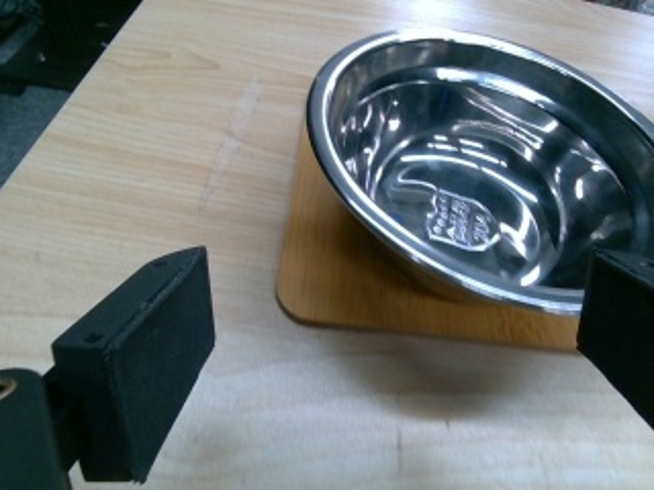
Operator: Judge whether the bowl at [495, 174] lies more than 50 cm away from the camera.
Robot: no
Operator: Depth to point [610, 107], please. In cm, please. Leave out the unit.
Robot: 17.4
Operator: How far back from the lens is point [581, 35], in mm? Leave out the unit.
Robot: 319
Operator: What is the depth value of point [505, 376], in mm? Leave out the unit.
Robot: 148
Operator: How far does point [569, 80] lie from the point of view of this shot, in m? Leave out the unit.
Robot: 0.181
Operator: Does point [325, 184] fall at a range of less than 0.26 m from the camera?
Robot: yes
